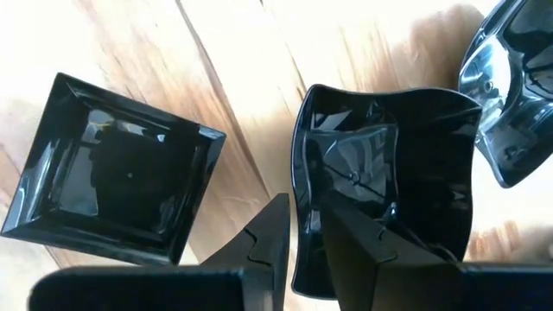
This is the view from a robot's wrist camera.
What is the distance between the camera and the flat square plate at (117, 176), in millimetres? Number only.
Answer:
113
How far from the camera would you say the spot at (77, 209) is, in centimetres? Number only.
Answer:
10.9
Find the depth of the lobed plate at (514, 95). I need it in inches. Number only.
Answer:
5.5
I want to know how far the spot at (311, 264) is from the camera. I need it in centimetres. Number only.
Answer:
10.5
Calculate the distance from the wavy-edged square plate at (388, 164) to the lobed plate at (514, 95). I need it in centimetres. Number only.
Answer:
8.5
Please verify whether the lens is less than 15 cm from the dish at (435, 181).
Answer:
Yes
